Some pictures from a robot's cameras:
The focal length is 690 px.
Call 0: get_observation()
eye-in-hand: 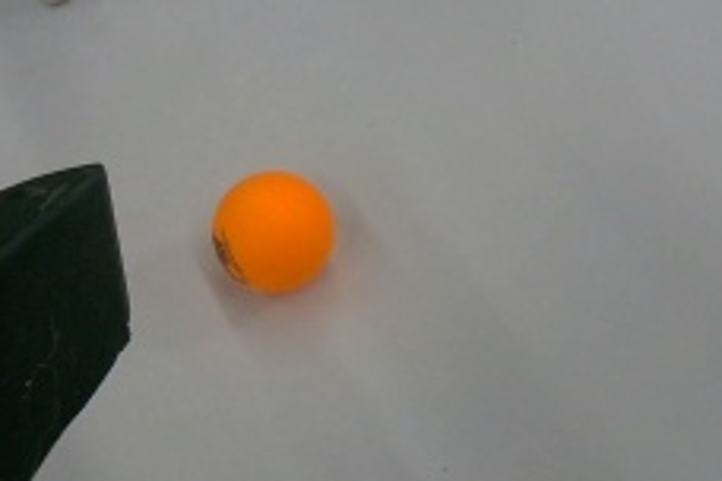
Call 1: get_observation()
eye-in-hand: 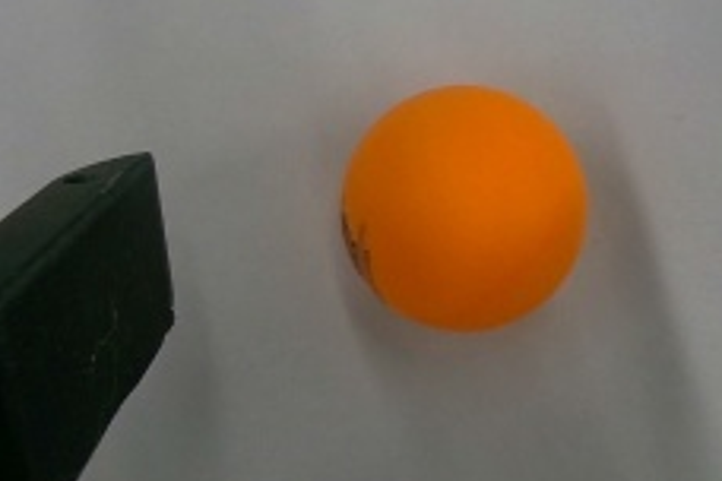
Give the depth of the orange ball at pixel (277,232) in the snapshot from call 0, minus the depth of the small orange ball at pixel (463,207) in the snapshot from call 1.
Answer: 4.6 inches
